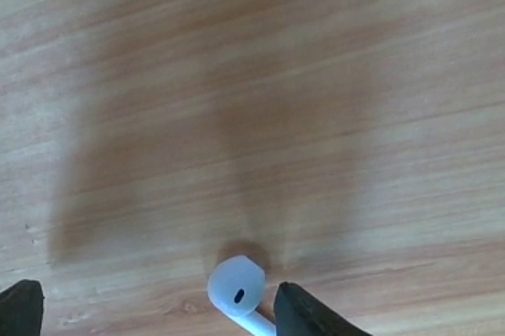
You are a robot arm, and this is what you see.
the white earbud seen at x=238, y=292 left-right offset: Right 2cm
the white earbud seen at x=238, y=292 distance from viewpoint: 15cm
